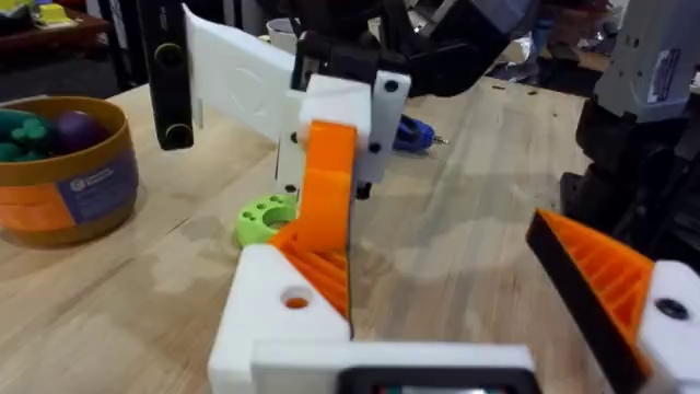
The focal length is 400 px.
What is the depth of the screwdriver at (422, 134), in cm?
57.1
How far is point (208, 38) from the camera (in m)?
0.265
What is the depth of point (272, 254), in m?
0.145
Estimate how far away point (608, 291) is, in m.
0.151
